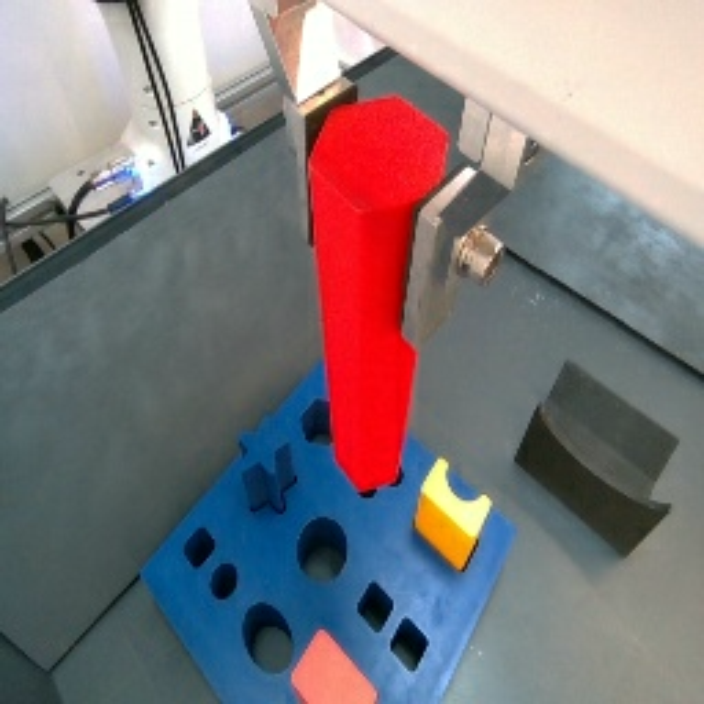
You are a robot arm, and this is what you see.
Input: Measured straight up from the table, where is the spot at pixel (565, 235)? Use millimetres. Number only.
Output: 40
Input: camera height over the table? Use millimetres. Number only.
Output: 406
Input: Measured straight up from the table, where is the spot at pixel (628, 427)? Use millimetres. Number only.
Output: 25
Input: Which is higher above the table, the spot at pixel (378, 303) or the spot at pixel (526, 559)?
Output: spot at pixel (378, 303)
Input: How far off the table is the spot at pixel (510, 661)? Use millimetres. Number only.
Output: 0
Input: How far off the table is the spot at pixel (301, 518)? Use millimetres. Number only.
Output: 48
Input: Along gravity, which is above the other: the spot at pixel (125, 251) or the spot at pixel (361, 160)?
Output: spot at pixel (361, 160)
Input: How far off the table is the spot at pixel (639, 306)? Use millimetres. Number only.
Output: 24
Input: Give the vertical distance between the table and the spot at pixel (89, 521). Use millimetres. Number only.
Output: 49
